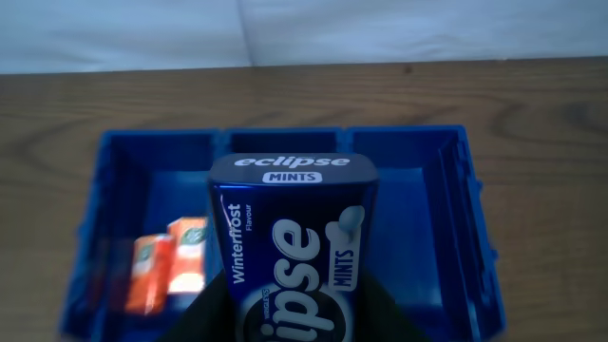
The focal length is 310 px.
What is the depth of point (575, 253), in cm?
29.7
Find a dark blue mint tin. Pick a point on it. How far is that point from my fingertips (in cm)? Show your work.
Where the fingertips would meet: pixel (303, 269), depth ≈ 9.9 cm
Dark blue mint tin: pixel (295, 237), depth ≈ 6.5 cm
Forward = object depth - fingertip depth = 6.5 - 9.9 = -3.4 cm
Right of the fingertips ≈ -0.2 cm
Down from the fingertips ≈ -1.7 cm
Straight-line distance = √(forward² + right² + down²) = √((-3.4)² + (-0.2)² + (-1.7)²) = 3.8 cm
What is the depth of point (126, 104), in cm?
36.3
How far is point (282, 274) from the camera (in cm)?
6.8
